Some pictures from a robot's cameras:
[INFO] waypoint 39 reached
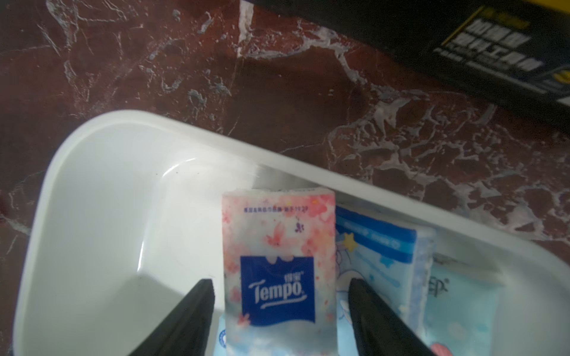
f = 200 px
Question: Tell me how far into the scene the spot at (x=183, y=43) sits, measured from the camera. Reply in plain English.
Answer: Looks like 154 millimeters.

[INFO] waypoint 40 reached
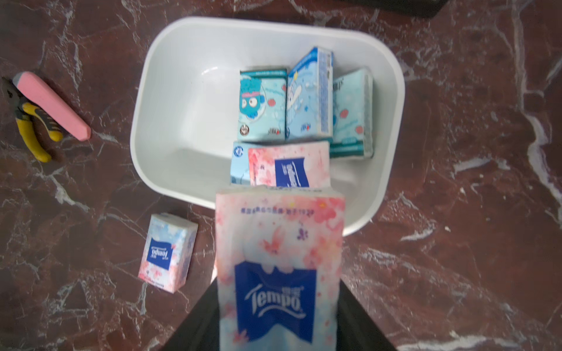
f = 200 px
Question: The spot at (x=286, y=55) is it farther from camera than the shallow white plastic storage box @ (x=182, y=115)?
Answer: No.

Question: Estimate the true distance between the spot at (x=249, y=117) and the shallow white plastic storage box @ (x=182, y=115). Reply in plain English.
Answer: Roughly 101 millimeters in a straight line.

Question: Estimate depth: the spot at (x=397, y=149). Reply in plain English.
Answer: 217 millimeters, roughly.

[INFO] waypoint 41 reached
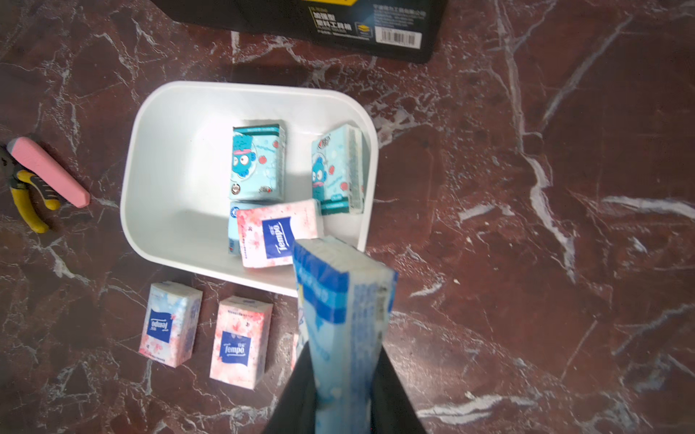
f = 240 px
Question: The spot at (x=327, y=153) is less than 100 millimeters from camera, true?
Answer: No.

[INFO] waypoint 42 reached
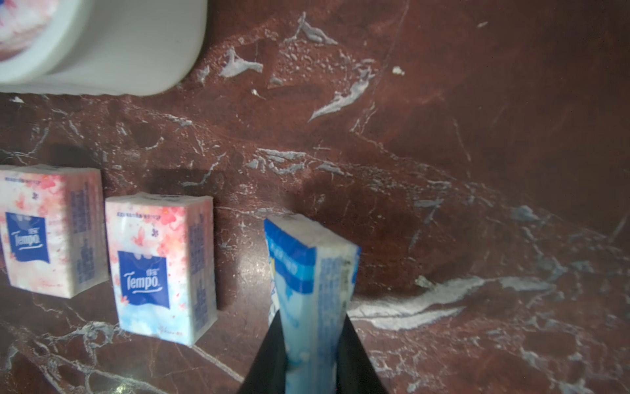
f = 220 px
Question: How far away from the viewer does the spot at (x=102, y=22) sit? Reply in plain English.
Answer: Around 72 millimeters.

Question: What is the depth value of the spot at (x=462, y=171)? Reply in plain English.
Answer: 107 millimeters from the camera.

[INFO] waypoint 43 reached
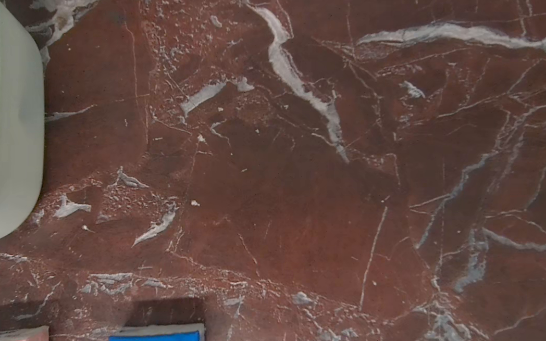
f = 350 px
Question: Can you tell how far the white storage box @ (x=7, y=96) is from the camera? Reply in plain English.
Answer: Close to 169 millimeters.

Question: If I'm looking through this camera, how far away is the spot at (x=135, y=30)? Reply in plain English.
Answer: I'd say 237 millimeters.

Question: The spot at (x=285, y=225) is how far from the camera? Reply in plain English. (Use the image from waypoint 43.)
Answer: It's about 225 millimeters away.

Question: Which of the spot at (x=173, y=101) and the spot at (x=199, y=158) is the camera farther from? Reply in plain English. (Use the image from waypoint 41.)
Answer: The spot at (x=199, y=158) is farther.

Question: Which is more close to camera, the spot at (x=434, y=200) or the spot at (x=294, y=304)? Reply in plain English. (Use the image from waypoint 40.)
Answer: The spot at (x=294, y=304), it seems.

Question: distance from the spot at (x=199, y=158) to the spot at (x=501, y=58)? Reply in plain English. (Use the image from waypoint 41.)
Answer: That's roughly 347 millimeters.

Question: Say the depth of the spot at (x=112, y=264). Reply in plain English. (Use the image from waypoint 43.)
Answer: The depth is 214 millimeters.

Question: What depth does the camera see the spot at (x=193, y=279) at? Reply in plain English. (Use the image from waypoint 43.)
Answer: It's about 216 millimeters away.

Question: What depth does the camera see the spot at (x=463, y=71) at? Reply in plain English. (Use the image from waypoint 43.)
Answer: About 246 millimeters from the camera.

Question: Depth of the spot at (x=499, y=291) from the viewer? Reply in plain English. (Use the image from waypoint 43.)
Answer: That's 227 millimeters.

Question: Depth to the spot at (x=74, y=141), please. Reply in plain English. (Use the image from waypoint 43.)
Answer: Estimated at 223 millimeters.

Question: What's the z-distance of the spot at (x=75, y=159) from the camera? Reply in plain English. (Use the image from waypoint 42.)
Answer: 159 millimeters from the camera.

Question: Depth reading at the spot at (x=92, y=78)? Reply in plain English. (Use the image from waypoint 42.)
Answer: Its depth is about 93 millimeters.

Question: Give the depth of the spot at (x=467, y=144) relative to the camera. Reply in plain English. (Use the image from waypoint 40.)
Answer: Around 205 millimeters.

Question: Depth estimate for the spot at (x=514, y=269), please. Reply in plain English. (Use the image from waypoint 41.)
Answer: Maybe 232 millimeters.

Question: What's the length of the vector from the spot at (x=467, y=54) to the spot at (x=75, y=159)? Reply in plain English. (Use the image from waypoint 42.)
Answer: 250 millimeters or so.

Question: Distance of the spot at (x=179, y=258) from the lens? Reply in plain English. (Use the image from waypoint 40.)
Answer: 232 millimeters or so.

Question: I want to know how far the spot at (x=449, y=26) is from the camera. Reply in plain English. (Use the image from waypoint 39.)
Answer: About 87 millimeters.

